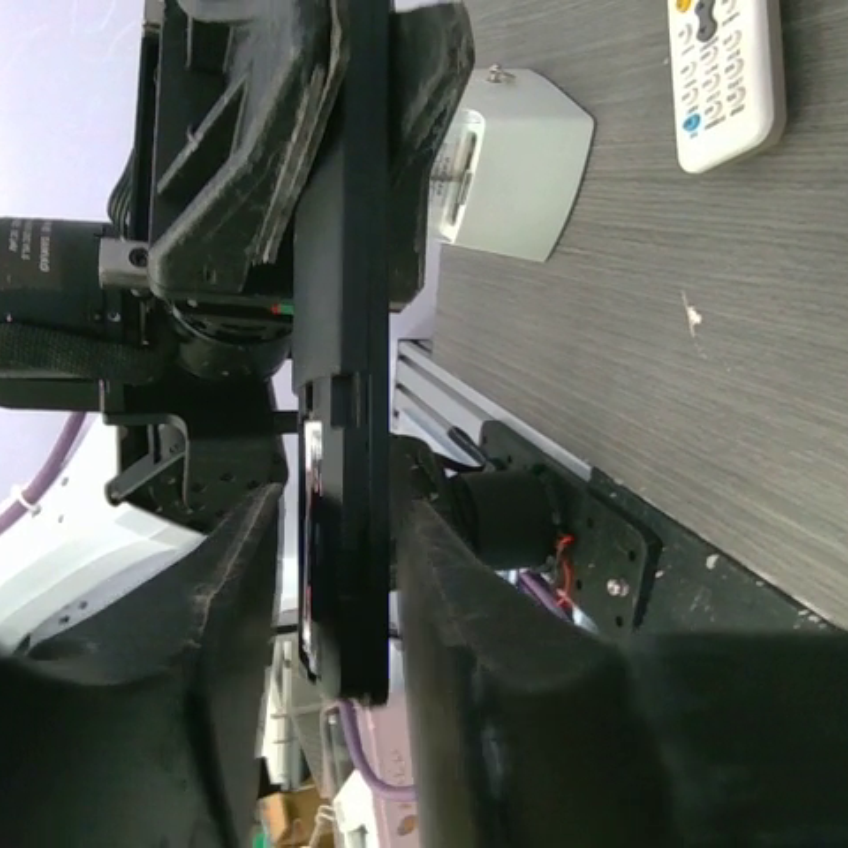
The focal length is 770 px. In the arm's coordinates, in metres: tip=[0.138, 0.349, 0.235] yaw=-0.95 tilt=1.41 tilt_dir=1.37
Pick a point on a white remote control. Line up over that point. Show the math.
White remote control: pixel (735, 71)
Spot straight below the gripper: right of the picture
Offset right in the picture ≈ -0.121 m
Offset up in the picture ≈ 0.147 m
Picture right, in the arm's axes = (cos(yaw), sin(yaw)) = (cos(-0.95), sin(-0.95)) = (0.582, -0.813)
Picture up, in the arm's axes = (-sin(yaw), cos(yaw)) = (0.813, 0.582)
Move = offset right × picture right + offset up × picture up = -0.121 × (0.582, -0.813) + 0.147 × (0.813, 0.582) = (0.049, 0.184) m
Goal = tip + move = (0.138, 0.349) + (0.049, 0.184) = (0.187, 0.533) m
Length of the move = √(0.049² + 0.184²) = 0.190 m
Already lined up (within 0.02 m)? 0.190 ≥ 0.02, so no
